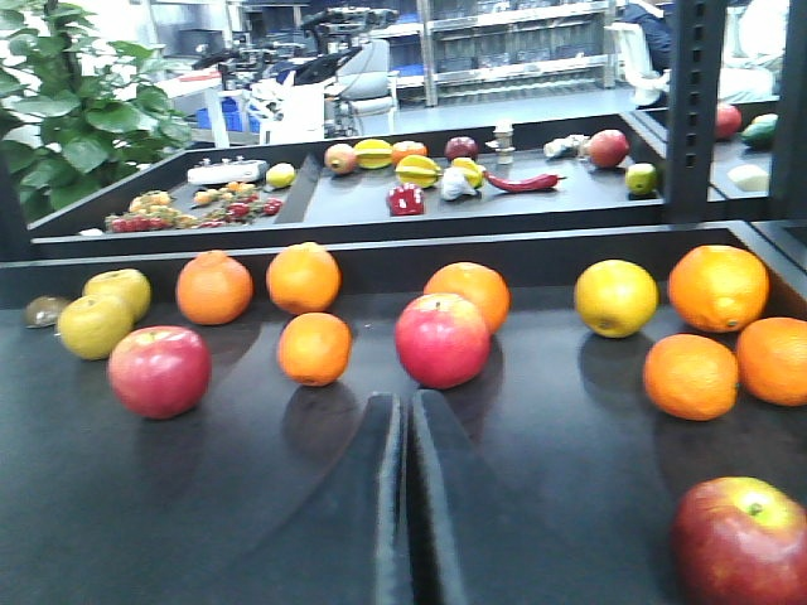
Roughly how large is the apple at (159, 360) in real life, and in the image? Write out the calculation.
Actual span ≈ 9.4 cm
Edges: (159, 325), (159, 419)
Span in pixels = 419 - 325 = 94 px
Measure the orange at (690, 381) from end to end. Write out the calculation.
Actual span ≈ 7.2 cm
Edges: (690, 334), (690, 419)
Span in pixels = 419 - 334 = 85 px
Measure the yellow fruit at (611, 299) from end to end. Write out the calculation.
Actual span ≈ 8.3 cm
Edges: (587, 324), (643, 268)
Span in pixels = sqrt((643 - 587)^2 + (324 - 268)^2) = 79 px
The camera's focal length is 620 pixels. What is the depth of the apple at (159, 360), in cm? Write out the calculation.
Depth = focal length * actual span / span in pixels = 620 * 9.4 / 94 = 62.0 cm
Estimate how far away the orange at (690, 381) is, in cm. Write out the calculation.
Depth = focal length * actual span / span in pixels = 620 * 7.2 / 85 = 52.5 cm
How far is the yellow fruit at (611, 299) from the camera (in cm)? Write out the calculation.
Depth = focal length * actual span / span in pixels = 620 * 8.3 / 79 = 65.1 cm
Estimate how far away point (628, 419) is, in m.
0.554
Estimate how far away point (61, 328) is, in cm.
75.7
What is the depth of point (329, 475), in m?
0.085
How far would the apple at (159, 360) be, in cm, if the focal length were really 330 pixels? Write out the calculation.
Depth = focal length * actual span / span in pixels = 330 * 9.4 / 94 = 33.0 cm
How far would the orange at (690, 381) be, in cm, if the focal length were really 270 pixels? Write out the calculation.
Depth = focal length * actual span / span in pixels = 270 * 7.2 / 85 = 22.9 cm
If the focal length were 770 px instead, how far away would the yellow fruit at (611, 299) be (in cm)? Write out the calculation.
Depth = focal length * actual span / span in pixels = 770 * 8.3 / 79 = 80.9 cm
